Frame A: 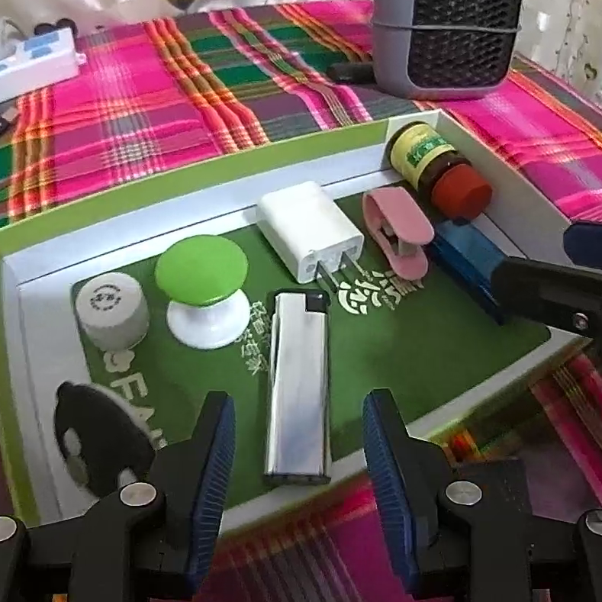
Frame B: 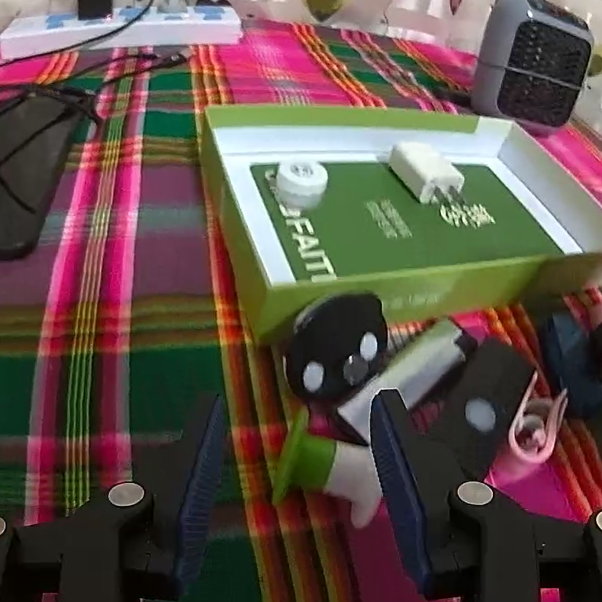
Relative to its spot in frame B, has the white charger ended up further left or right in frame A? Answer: Left.
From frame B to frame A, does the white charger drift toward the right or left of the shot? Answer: Left.
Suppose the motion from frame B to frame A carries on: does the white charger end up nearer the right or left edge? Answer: Left.
